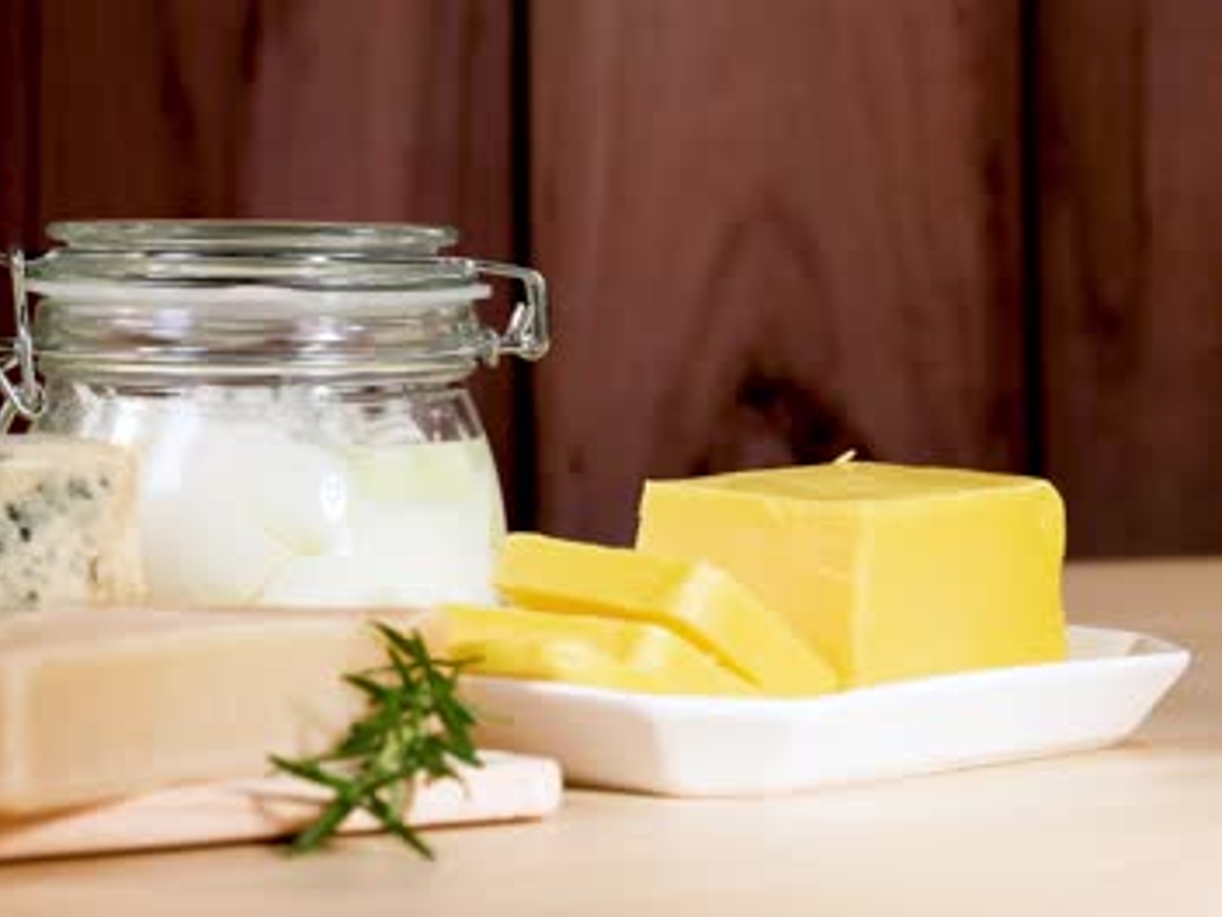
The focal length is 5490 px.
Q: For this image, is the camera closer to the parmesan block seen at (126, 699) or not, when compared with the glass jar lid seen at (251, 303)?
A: yes
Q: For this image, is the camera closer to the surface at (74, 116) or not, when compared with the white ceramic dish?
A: no
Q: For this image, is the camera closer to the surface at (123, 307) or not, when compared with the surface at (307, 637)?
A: no
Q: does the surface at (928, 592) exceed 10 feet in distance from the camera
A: no
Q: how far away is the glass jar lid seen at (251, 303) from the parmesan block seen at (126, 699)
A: About 0.8 feet, straight-line.
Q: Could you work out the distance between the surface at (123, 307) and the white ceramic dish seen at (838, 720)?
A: ~0.8 feet
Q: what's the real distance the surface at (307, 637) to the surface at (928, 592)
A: About 0.6 feet apart.
